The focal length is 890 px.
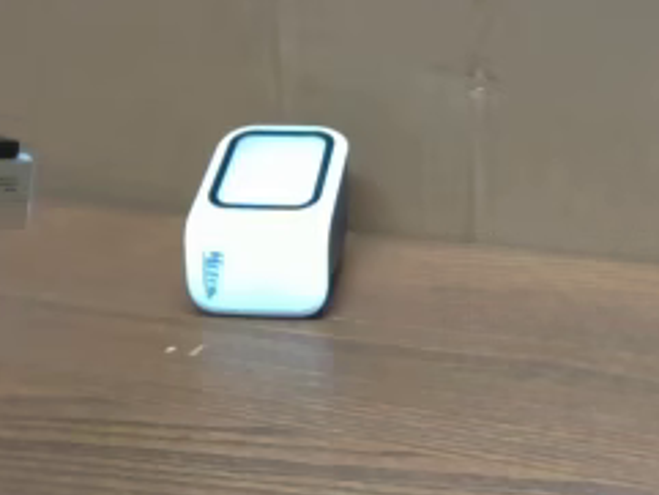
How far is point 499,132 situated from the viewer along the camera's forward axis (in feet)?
2.018

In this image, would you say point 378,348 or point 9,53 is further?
point 9,53

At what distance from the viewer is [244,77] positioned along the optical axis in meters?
0.680

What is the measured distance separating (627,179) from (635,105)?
0.168 feet

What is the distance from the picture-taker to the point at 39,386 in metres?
0.499

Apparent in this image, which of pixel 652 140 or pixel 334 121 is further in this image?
pixel 334 121

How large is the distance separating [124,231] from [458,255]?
0.262 meters

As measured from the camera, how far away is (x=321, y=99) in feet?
2.168

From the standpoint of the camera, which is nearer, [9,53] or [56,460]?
[56,460]

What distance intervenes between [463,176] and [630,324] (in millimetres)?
172

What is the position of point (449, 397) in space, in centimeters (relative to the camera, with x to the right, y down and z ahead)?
(6.4, 8.0, 46.4)

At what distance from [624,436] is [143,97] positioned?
18.44 inches

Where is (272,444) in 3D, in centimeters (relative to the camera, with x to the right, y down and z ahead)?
(-2.7, 9.6, 43.5)

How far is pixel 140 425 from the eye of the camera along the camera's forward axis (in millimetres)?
458

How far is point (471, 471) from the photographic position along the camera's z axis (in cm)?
40.4

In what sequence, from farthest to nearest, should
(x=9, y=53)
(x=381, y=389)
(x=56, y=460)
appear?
1. (x=9, y=53)
2. (x=381, y=389)
3. (x=56, y=460)

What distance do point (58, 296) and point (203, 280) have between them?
0.112 m

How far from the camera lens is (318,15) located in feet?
2.085

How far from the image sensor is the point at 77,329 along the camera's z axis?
1.833 feet

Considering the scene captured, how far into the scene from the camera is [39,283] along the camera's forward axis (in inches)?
24.70

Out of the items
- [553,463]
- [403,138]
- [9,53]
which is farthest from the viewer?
[9,53]

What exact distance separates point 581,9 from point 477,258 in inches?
7.19

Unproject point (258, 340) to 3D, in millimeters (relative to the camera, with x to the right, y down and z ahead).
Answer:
(-41, 56, 534)
